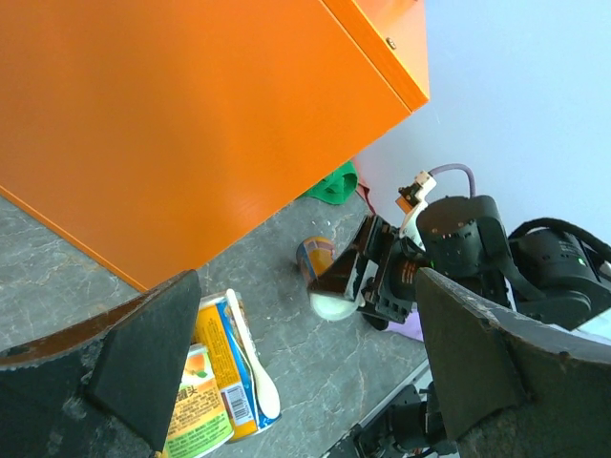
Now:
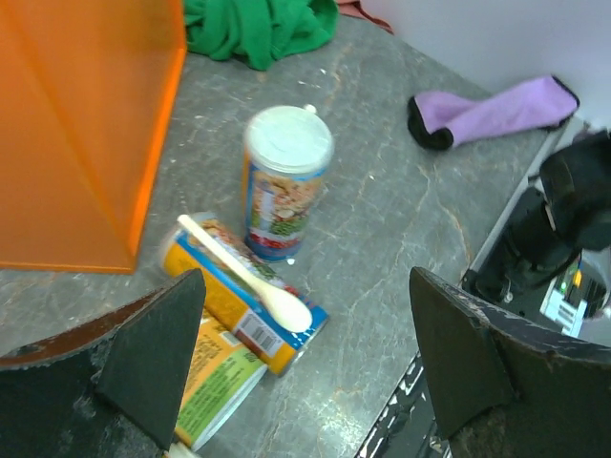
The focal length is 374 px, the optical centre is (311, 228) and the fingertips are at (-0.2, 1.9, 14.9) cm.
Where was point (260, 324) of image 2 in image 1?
[242, 397]
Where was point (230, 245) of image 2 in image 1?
[248, 328]
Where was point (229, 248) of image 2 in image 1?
[247, 330]
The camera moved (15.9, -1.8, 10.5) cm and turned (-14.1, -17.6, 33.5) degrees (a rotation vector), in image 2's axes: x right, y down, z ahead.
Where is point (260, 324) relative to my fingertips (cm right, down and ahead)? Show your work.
Match in image 1: (242, 397)
Lens distortion: small
Without the rotation = (242, 397) rotated by (14.1, 17.6, -33.5) degrees = (427, 279)
Parallax in x = 427 - 260 = 167 px
Pixels from centre = 427 - 311 = 116 px
Depth = (focal length * move right - pixels from centre * move ahead) / parallax = (374 * 15.9 - 116 * 10.5) / 167 = (5946.6 - 1218) / 167 = 4728.6 / 167 = 28.3 cm
Right of the camera = (x - centre x) * depth / focal length = (260 - 311) * 28.3 / 374 = -3.9 cm
Down from the camera = (y - centre y) * depth / focal length = (324 - 228) * 28.3 / 374 = 7.3 cm
Offset = (right, down, depth) - fingertips = (-3.9, 7.3, 28.3) - (-0.2, 1.9, 14.9) = (-3.7, 5.4, 13.4) cm
Between the fingers? no
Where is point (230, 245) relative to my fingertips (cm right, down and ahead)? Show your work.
Match in image 1: (248, 328)
Lens distortion: small
Without the rotation = (248, 328) rotated by (14.1, 17.6, -33.5) degrees = (396, 224)
Parallax in x = 396 - 230 = 166 px
Pixels from centre = 396 - 311 = 85 px
Depth = (focal length * move right - pixels from centre * move ahead) / parallax = (374 * 15.9 - 85 * 10.5) / 166 = (5946.6 - 892.5) / 166 = 5054.1 / 166 = 30.4 cm
Right of the camera = (x - centre x) * depth / focal length = (230 - 311) * 30.4 / 374 = -6.6 cm
Down from the camera = (y - centre y) * depth / focal length = (245 - 228) * 30.4 / 374 = 1.4 cm
Offset = (right, down, depth) - fingertips = (-6.6, 1.4, 30.4) - (-0.2, 1.9, 14.9) = (-6.4, -0.5, 15.5) cm
Between the fingers? no
